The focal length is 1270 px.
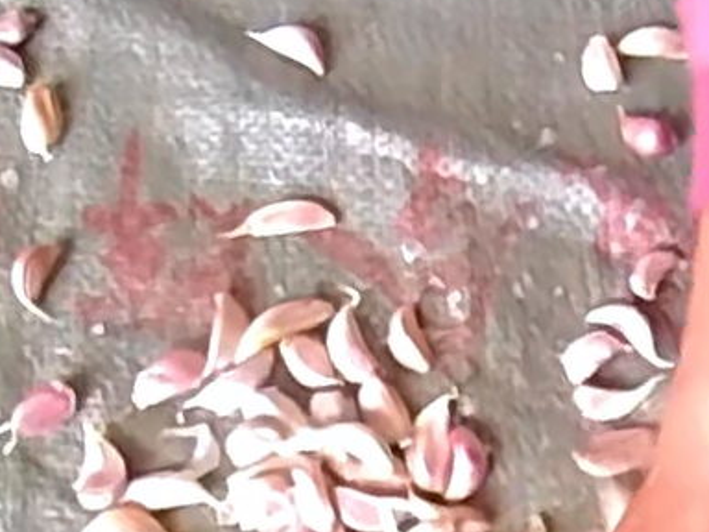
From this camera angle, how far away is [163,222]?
1.300 feet

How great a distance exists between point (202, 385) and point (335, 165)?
3.35 inches

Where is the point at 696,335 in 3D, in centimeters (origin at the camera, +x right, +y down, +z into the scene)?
(8.9, 1.8, 34.0)

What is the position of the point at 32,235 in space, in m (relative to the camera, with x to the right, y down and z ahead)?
(-0.100, -0.009, 0.391)

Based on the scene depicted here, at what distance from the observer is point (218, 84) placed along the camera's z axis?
0.412 meters

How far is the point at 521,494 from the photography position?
36.9cm

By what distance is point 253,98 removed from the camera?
1.341 feet

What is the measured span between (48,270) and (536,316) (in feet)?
0.487

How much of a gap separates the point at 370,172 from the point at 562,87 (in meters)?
0.075

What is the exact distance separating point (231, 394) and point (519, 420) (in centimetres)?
8.4

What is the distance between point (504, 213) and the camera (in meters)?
0.408

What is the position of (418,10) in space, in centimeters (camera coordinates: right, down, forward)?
(2.2, -8.8, 43.9)

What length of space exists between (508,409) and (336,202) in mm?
84

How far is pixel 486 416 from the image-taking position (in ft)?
1.231

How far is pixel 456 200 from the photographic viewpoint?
40.5 centimetres

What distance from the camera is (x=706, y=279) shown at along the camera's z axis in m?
0.340

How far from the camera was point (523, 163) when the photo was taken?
0.408 m

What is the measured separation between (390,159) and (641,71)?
0.095m
